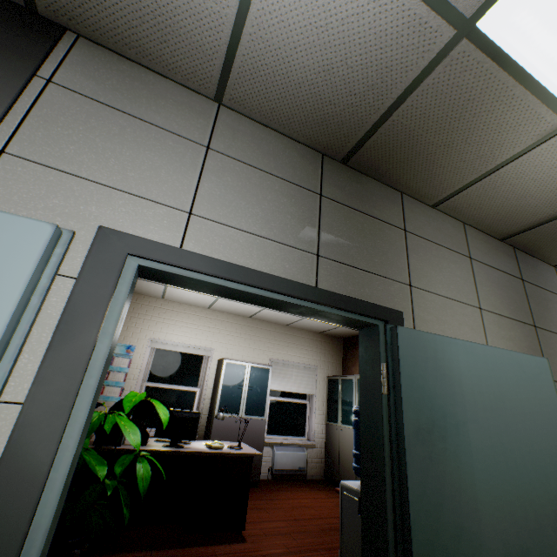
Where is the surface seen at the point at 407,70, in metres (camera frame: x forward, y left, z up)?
(1.55, -0.72, 1.16)

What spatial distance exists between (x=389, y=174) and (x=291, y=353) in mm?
5486

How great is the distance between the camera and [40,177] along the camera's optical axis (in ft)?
4.11

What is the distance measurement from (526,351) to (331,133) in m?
2.53

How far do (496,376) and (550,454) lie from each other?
1.90 ft

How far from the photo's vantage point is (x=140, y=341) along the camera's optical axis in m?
5.64

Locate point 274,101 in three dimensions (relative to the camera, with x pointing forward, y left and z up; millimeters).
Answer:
(1786, 25, 1136)

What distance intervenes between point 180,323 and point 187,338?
0.37 metres

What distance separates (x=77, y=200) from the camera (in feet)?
4.23

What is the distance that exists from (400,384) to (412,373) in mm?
113

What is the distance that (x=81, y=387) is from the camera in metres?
1.08

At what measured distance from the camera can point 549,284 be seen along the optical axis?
310 cm

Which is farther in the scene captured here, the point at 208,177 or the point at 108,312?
the point at 208,177

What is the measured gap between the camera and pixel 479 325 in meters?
2.30

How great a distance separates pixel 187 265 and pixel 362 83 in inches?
57.4

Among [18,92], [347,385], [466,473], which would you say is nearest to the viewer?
[18,92]

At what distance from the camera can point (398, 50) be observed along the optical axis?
147 cm

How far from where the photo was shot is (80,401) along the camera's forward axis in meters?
1.06

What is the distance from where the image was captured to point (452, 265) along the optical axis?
2.41 meters

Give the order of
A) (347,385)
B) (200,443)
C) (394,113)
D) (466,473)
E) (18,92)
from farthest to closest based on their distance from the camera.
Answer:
1. (347,385)
2. (200,443)
3. (394,113)
4. (466,473)
5. (18,92)

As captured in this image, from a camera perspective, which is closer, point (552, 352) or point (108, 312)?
point (108, 312)

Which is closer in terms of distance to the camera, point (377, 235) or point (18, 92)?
point (18, 92)

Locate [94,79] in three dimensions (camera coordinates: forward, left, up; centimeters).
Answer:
(152, 101, 109)
